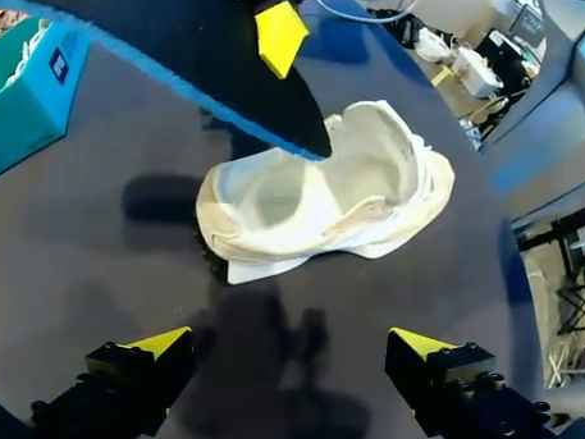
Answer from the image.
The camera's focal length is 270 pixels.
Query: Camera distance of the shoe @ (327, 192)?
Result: 27.4 centimetres.
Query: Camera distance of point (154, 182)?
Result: 28.4 centimetres.
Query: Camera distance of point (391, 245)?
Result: 27.9 centimetres.
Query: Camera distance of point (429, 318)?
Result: 27.4 centimetres.
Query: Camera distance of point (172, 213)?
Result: 27.5 centimetres.
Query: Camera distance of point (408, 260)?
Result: 29.4 centimetres.
